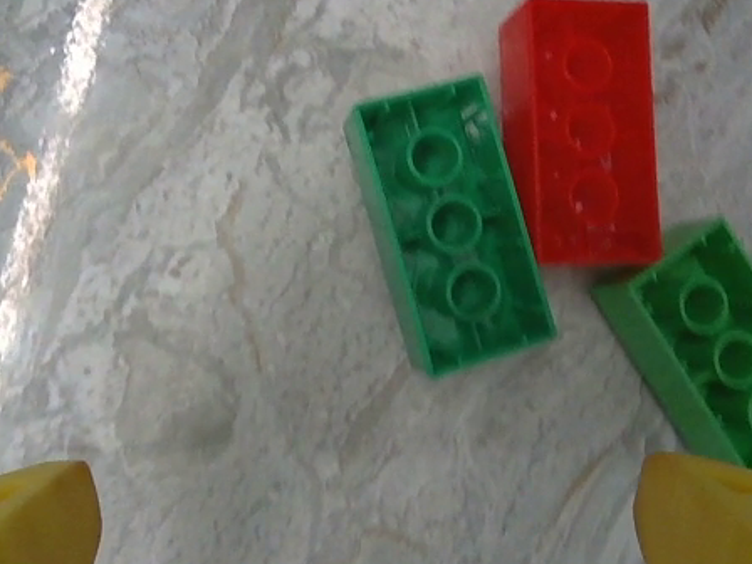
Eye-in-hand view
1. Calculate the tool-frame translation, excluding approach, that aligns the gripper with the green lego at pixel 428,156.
Right 0.6 inches, up 0.9 inches.
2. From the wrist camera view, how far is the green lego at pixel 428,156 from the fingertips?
3.3 inches.
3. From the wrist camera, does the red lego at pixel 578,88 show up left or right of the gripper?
Right.
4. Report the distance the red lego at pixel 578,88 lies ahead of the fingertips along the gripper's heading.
3.5 inches.
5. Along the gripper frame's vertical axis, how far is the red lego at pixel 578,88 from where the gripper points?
Up 1.5 inches.
